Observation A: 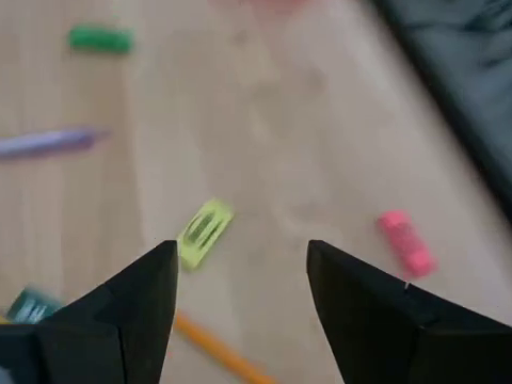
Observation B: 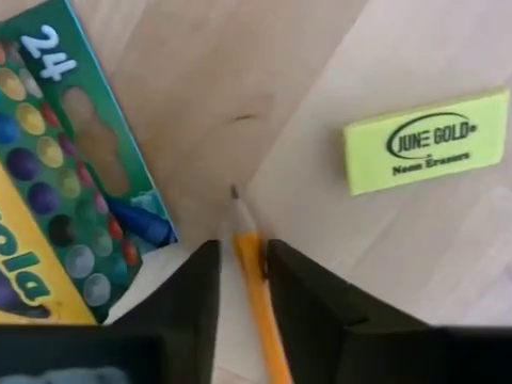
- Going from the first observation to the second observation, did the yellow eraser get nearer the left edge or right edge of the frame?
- right edge
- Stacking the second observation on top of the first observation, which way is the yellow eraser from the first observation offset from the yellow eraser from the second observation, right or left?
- left
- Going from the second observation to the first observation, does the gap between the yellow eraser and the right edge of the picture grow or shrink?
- grow
